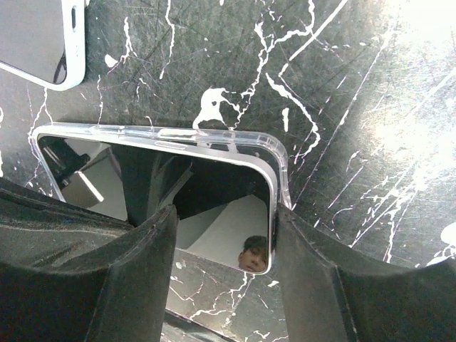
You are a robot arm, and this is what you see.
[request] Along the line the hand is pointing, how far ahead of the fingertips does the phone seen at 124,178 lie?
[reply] 0.7 inches
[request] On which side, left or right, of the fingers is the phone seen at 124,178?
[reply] left
